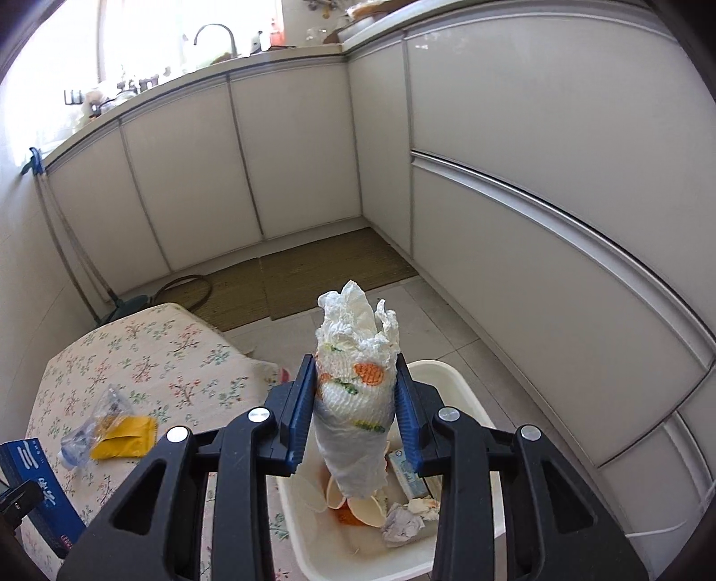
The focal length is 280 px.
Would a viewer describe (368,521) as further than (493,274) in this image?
No

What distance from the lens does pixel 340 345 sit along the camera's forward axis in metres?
0.104

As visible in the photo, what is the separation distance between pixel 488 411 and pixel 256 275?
2.839 feet

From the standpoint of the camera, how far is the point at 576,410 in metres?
0.323

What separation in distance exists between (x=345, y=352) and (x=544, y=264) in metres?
0.396

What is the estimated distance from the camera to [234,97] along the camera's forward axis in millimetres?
654

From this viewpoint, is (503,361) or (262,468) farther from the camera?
(503,361)

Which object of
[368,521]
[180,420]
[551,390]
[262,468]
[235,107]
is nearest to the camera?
[262,468]

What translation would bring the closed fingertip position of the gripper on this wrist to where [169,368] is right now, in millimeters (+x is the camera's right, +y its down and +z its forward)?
(-277, 74, 210)

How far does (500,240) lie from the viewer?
1.432 ft

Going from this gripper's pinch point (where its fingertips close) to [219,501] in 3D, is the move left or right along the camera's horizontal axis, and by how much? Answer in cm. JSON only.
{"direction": "left", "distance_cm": 2.9}

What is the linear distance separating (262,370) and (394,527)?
0.327 metres

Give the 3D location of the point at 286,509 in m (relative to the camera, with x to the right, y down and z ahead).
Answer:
(-0.061, 0.198, 0.193)

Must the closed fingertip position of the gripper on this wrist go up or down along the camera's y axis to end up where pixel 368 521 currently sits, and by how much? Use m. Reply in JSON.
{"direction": "down", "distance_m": 0.318}

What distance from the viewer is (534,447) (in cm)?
5.5

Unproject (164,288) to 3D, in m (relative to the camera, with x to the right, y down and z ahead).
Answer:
(-0.770, -0.031, 0.938)

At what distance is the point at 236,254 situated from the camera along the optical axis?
1.015 m

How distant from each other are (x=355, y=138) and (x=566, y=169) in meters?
0.792

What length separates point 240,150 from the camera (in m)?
0.773

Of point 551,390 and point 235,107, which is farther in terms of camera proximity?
point 235,107

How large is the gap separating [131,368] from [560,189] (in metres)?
0.704

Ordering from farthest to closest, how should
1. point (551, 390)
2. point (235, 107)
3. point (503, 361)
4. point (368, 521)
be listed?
point (235, 107)
point (503, 361)
point (551, 390)
point (368, 521)

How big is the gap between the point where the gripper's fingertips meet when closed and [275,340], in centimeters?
63.9

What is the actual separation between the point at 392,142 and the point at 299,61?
0.451 metres

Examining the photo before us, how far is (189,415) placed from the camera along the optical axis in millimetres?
279

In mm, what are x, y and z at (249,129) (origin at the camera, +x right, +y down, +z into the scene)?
(-338, -547, 742)

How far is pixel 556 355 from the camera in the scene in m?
0.365
